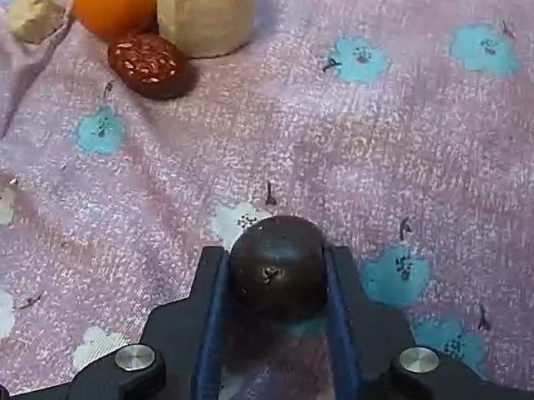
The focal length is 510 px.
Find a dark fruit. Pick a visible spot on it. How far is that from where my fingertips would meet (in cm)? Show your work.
Where the fingertips would meet: pixel (274, 270), depth ≈ 12.9 cm
Dark fruit: pixel (276, 270), depth ≈ 11.3 cm
Ahead = object depth - fingertip depth = 11.3 - 12.9 = -1.6 cm
Right of the fingertips ≈ 0.0 cm
Down from the fingertips ≈ -0.4 cm
Distance = √(ahead² + right² + down²) = √((-1.6)² + 0.0² + (-0.4)²) = 1.6 cm
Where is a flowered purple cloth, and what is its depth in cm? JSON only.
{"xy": [497, 75], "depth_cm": 16.4}
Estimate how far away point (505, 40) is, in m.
0.175
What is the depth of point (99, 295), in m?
0.124
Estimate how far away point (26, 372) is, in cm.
11.0
